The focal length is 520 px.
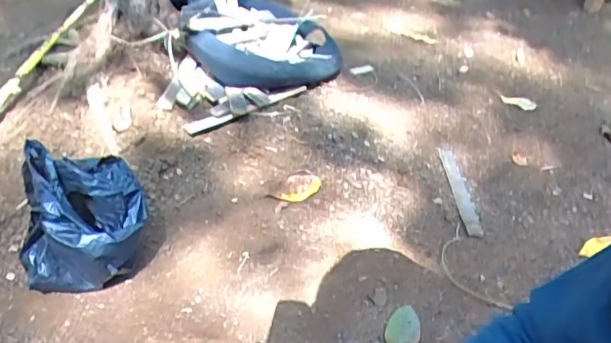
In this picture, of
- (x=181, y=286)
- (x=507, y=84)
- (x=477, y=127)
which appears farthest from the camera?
(x=507, y=84)

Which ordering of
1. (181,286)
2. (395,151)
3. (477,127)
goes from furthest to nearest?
(477,127) → (395,151) → (181,286)

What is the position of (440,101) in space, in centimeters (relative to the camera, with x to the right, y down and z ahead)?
(33.3, -17.4, 128.5)

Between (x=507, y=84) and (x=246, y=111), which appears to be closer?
(x=246, y=111)

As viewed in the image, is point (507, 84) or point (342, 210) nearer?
point (342, 210)

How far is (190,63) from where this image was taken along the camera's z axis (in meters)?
1.029

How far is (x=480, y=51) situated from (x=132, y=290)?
1.295 meters

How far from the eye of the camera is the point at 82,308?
0.676 meters

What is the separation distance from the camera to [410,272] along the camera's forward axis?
79.0 cm

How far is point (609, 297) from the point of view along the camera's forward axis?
273 mm

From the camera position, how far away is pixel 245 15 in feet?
4.120

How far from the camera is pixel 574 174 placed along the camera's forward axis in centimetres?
104.7

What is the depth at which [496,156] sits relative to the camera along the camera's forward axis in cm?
108.6

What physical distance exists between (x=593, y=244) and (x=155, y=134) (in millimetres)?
775

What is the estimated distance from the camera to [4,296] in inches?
26.68

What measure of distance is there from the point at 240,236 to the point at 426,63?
893 millimetres

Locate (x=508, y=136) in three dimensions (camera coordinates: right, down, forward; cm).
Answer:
(44.4, -7.6, 113.8)

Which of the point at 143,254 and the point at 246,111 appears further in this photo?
the point at 246,111

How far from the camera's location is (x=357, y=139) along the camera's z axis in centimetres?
100.2

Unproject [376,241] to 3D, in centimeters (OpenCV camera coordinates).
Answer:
(11.1, 11.1, 81.7)

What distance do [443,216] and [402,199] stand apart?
0.077 metres

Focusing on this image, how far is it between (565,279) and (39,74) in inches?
41.46

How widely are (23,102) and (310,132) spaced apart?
1.895 feet
